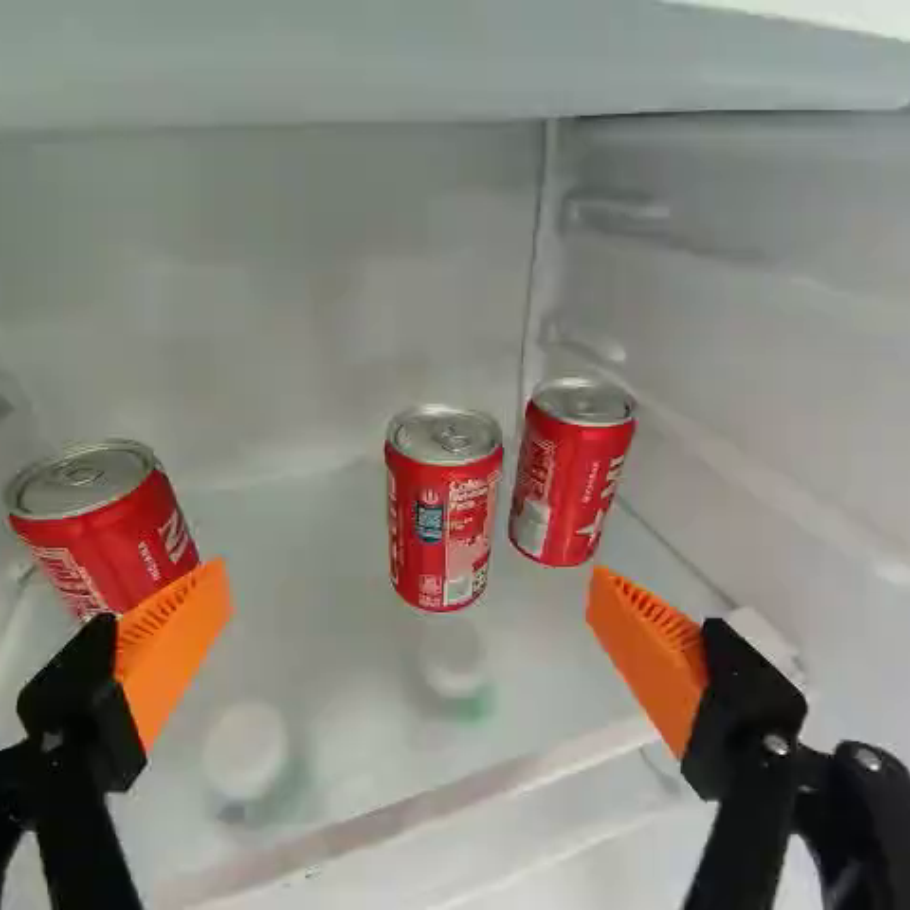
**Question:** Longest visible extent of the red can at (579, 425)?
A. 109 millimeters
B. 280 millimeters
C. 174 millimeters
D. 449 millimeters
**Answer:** A

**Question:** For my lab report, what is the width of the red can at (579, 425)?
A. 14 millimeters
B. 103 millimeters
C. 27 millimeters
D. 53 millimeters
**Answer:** D

